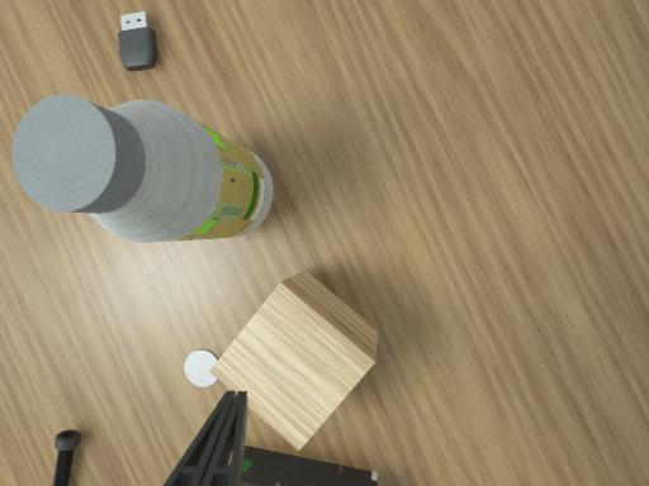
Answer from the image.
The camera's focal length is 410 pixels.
Find the real distance, not the image one, between the block at (298, 357) and the bottle at (140, 170).
9.2 cm
Find the real distance, not the image one, between the plug at (137, 42) and the bolt at (66, 454).
22.7 cm
Find the real distance, not the image one, between the spot at (389, 32) and the spot at (110, 470).
28.1 cm
